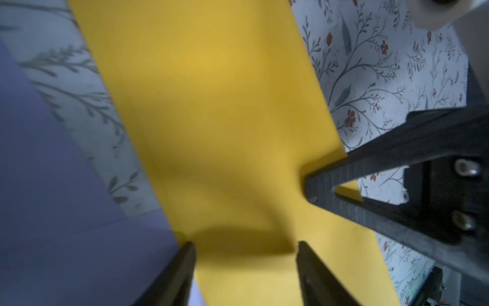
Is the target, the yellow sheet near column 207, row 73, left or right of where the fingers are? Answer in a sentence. With the gripper as reference, the yellow sheet sits to the left.
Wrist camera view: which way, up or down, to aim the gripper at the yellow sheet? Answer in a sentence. To point straight at the yellow sheet, the robot's hand shifts in its camera picture up.
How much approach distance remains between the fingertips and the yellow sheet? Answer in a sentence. Only counting the approach direction, the yellow sheet is forward of the fingertip plane by 3.3 centimeters.
